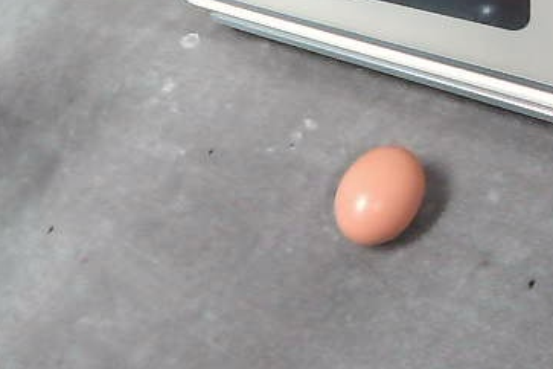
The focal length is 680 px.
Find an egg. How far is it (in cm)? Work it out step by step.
Position in the image: (378, 194)
Edges: (343, 232), (417, 158)
Apparent size = √((417 − 343)² + (232 − 158)²) = 105 px
Actual size ≈ 5.6 cm
Distance = focal length × actual size ÷ apparent size = 680 × 5.6 ÷ 105 = 36.3 cm
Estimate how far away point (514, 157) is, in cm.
38.1
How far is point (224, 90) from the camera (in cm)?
48.9
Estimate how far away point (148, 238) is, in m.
0.44
